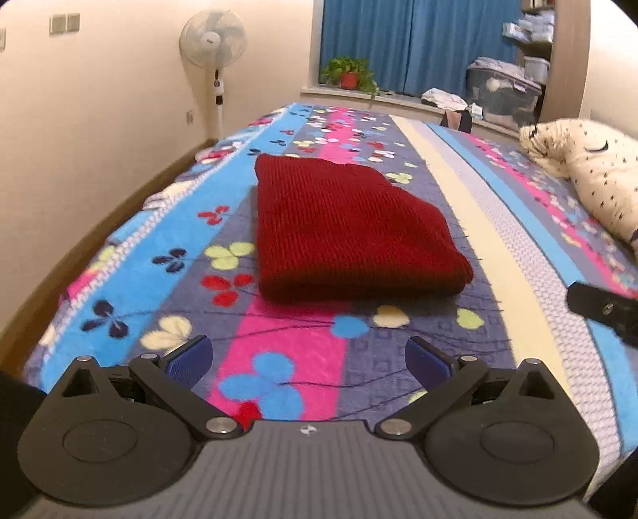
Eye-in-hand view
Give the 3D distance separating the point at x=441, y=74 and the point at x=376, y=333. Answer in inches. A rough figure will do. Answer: 107
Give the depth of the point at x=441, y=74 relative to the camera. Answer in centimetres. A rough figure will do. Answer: 205
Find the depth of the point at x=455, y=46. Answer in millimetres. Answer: 1849
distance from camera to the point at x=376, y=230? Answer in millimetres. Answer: 345
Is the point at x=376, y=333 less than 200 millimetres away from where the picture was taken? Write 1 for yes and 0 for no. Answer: 0
